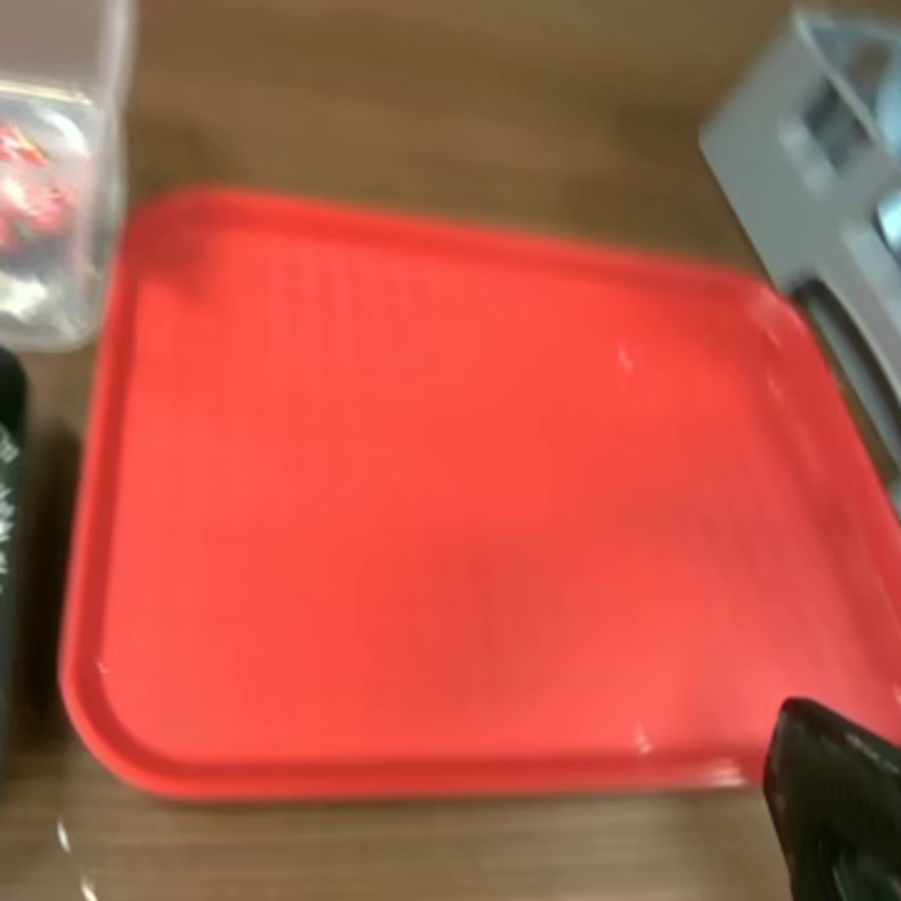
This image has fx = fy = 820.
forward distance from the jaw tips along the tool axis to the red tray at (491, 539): 245 mm
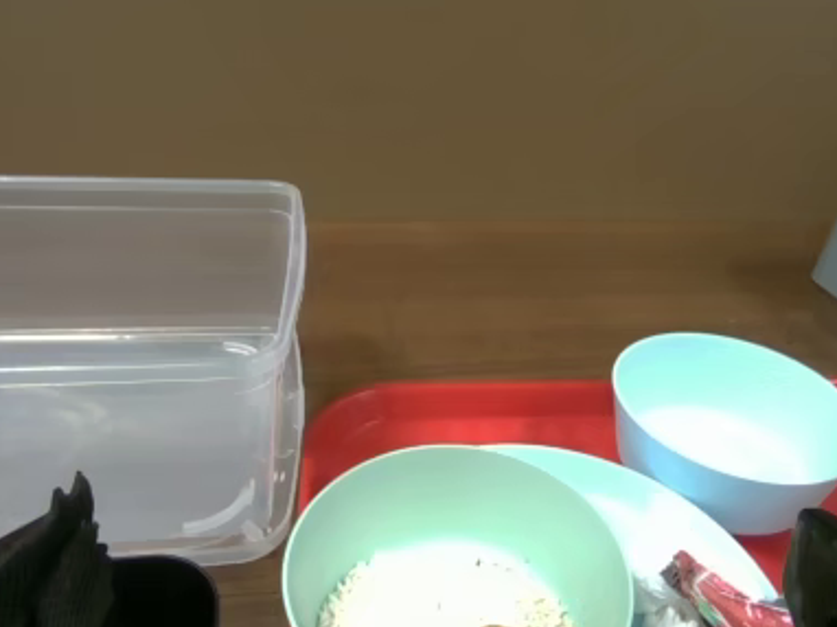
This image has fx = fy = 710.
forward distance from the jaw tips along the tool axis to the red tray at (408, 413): 247 mm
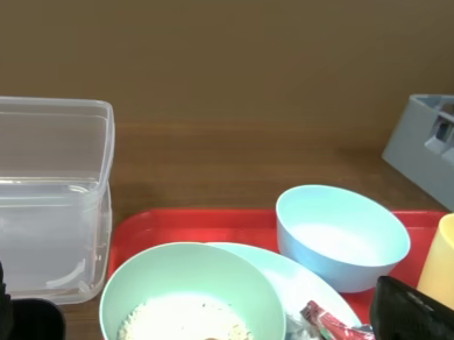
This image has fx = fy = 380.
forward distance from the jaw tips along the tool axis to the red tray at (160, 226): 245 mm
